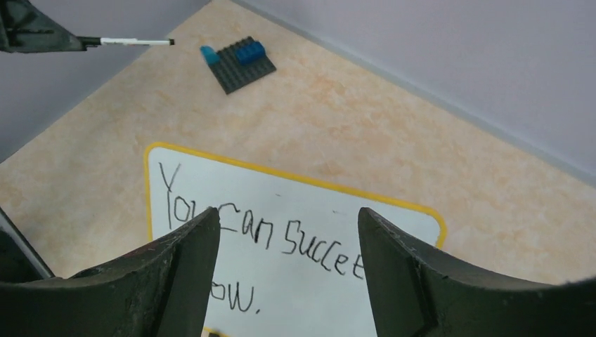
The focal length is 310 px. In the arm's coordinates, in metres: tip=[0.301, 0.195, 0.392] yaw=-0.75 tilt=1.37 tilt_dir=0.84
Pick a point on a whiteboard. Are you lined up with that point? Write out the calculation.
Whiteboard: at (290, 291)
Where the gripper would land if it went straight down: (305, 285)
Gap right in the image: about -0.019 m
Gap up in the image: about -0.006 m
Image right, in the arm's axes = (cos(yaw), sin(yaw)) = (cos(-0.75), sin(-0.75)) = (0.732, -0.682)
Image up, in the arm's axes = (-sin(yaw), cos(yaw)) = (0.682, 0.732)
Move = gap right * image right + gap up * image up = -0.019 * (0.732, -0.682) + (-0.006) * (0.682, 0.732) = (-0.018, 0.009) m
Goal = tip + move = (0.301, 0.195) + (-0.018, 0.009) = (0.283, 0.204) m
Distance to move = sqrt((-0.018)^2 + 0.009^2) = 0.02012 m
Lined up (within 0.02 m)? 0.02012 >= 0.02, so no
